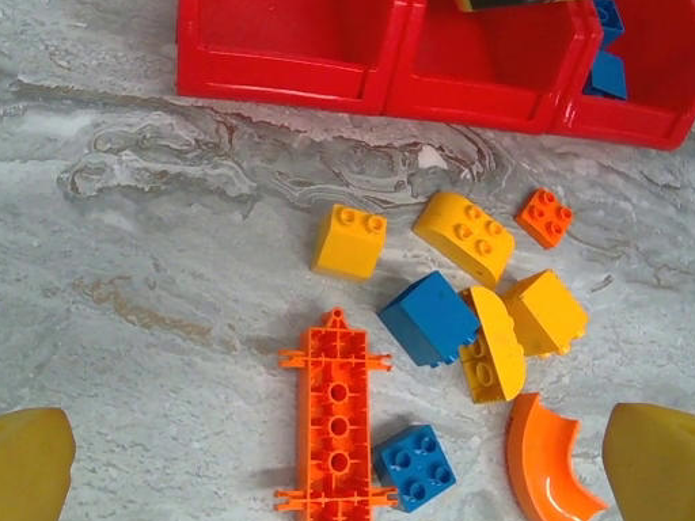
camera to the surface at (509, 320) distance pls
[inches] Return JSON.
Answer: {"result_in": 11.9}
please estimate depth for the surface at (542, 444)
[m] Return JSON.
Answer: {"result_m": 0.304}
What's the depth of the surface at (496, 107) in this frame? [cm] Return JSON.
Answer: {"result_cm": 34.1}
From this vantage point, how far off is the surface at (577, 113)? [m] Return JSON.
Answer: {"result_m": 0.358}
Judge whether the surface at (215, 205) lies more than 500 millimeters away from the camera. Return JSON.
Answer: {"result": false}
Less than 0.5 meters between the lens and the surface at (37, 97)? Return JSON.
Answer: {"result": true}
